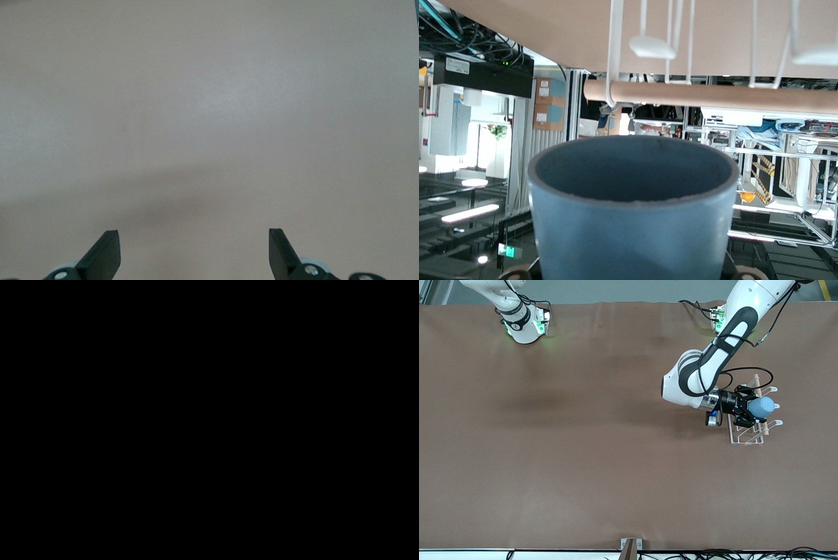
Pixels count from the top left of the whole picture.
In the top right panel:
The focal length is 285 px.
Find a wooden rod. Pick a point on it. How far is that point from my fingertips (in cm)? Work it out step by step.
Where the fingertips would meet: pixel (638, 255), depth ≈ 16.4 cm
Wooden rod: pixel (734, 100), depth ≈ 17.1 cm
Forward = object depth - fingertip depth = 17.1 - 16.4 = 0.7 cm
Right of the fingertips ≈ 5.8 cm
Down from the fingertips ≈ -9.1 cm
Total distance = sqrt(forward^2 + right^2 + down^2) = sqrt(0.7^2 + 5.8^2 + (-9.1)^2) = 10.8 cm
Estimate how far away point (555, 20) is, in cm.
52.1
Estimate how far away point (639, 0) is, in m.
0.418
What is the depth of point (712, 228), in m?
0.086
